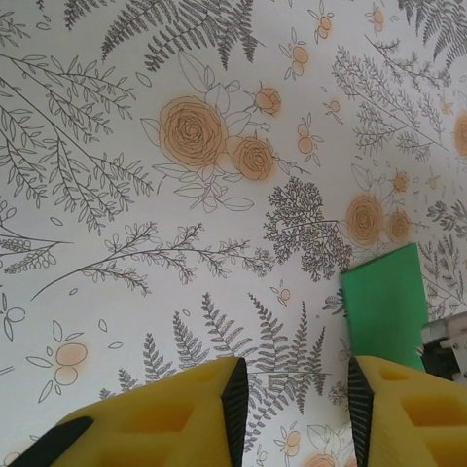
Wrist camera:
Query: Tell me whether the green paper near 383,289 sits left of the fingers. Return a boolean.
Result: false
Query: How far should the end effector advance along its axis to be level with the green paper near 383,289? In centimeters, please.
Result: 18.7
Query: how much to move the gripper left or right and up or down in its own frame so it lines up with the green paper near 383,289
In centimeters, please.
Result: 7.2 right, 10.2 down
